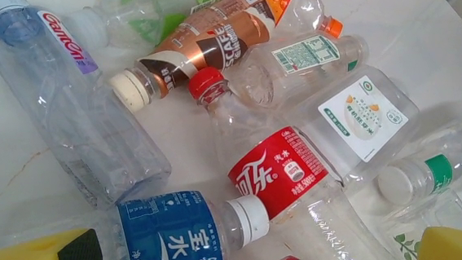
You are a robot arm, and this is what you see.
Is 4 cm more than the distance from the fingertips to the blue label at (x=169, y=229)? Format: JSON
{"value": false}
